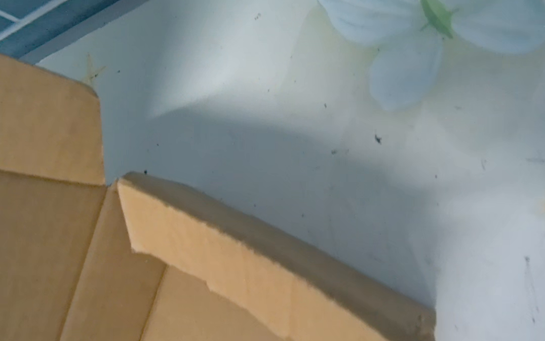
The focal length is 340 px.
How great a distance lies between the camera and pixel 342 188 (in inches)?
7.41

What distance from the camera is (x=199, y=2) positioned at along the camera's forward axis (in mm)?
247

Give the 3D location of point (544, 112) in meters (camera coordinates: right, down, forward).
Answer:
(0.127, -0.025, 0.150)

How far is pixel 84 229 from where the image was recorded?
0.618ft

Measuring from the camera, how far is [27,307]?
178mm

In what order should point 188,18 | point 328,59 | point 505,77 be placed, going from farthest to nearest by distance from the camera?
1. point 188,18
2. point 328,59
3. point 505,77

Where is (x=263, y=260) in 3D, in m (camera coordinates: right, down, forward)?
(-0.003, 0.035, 0.143)

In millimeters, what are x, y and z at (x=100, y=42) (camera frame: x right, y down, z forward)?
(-135, -95, 286)

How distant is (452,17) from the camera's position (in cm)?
17.2

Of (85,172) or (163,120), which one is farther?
(163,120)

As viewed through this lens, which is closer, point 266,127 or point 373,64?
point 373,64

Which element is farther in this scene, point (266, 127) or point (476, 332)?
point (266, 127)

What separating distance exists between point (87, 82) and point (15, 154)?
150 mm

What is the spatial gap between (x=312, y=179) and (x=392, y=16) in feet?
0.31

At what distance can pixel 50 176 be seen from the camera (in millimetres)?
169

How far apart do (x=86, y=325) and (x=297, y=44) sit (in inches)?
7.74

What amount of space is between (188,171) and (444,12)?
17.7cm

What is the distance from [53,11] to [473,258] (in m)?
0.37

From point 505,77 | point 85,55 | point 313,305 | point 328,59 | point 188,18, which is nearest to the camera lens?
point 313,305

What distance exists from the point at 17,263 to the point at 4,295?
0.048ft

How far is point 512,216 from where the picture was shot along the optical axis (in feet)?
0.50

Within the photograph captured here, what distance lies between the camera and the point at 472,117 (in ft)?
0.54

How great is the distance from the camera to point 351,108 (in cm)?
19.1
